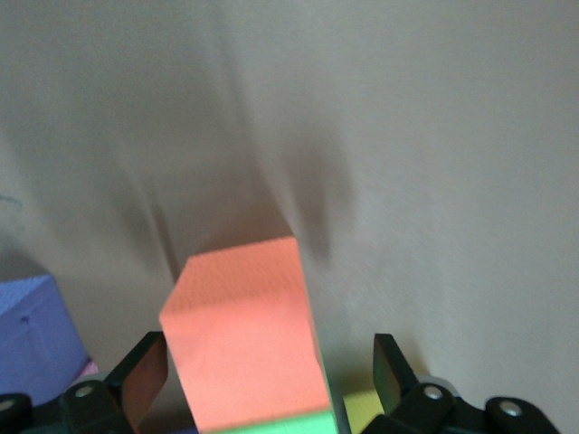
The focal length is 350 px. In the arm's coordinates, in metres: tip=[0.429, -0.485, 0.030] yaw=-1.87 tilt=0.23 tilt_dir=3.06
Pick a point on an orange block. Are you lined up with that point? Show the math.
Orange block: pixel (244, 339)
Going straight down, the gripper lands at: (270, 353)
Error right in the picture ≈ -0.009 m
Error up in the picture ≈ 0.025 m
Picture right, in the arm's axes = (cos(yaw), sin(yaw)) = (cos(-1.87), sin(-1.87)) = (-0.295, -0.956)
Picture up, in the arm's axes = (-sin(yaw), cos(yaw)) = (0.956, -0.295)
Move = error right × picture right + error up × picture up = -0.009 × (-0.295, -0.956) + 0.025 × (0.956, -0.295) = (0.027, 0.001) m
Target = tip + move = (0.429, -0.485) + (0.027, 0.001) = (0.456, -0.484) m
Length of the move = √(0.027² + 0.001²) = 0.027 m
Lined up (within 0.02 m)? 0.027 ≥ 0.02, so no
